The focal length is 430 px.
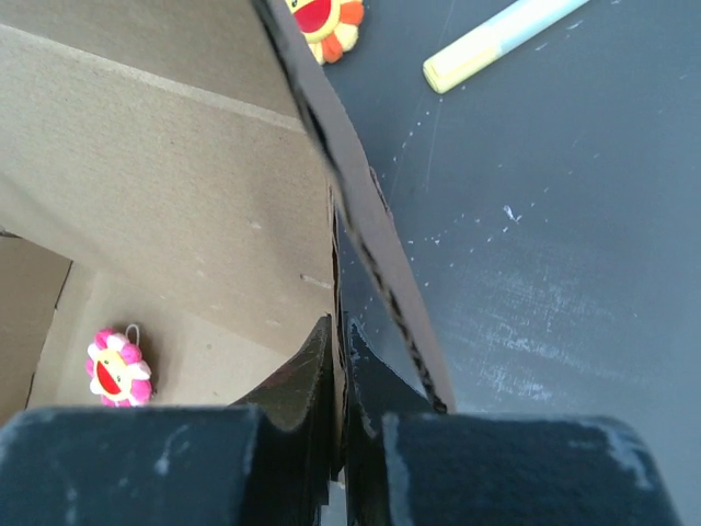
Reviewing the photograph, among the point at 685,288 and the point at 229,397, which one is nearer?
the point at 685,288

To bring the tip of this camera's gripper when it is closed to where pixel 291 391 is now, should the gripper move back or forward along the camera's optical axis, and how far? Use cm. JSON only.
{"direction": "back", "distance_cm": 6.5}

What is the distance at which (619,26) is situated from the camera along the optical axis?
25.9 cm

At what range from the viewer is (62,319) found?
347mm

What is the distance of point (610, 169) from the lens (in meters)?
0.262

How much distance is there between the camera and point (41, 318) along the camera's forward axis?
1.106 feet

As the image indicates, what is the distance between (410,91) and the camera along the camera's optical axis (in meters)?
0.287

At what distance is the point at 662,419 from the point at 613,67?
0.713ft

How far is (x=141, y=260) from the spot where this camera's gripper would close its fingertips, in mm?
130

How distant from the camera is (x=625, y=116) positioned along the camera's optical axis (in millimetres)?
260

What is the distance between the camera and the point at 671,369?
0.258 m

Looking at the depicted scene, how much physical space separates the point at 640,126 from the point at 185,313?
0.331 meters

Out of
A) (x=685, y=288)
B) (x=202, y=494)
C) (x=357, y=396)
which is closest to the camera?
(x=202, y=494)

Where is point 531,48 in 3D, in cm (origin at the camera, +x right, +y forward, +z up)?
(11.5, 27.0, 13.8)

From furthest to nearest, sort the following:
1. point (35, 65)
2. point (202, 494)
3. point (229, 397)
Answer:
point (229, 397)
point (35, 65)
point (202, 494)

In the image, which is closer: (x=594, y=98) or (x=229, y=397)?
(x=594, y=98)

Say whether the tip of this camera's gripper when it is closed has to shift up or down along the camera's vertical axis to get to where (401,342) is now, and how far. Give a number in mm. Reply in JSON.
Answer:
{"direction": "down", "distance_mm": 31}

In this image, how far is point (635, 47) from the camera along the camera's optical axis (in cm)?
25.8

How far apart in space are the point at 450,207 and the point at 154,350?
246 millimetres

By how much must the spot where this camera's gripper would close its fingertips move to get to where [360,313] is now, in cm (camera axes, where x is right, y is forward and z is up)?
(1.1, 14.8, -1.2)

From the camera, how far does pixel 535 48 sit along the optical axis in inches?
10.61

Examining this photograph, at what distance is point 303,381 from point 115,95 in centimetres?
9.3

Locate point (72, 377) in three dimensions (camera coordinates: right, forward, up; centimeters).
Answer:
(-22.7, 34.7, -9.0)

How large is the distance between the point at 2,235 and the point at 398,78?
28.7cm

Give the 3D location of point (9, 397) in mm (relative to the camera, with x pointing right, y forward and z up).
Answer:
(-273, 339, -104)

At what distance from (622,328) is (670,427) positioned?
66 mm

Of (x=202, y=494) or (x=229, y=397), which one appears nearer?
(x=202, y=494)
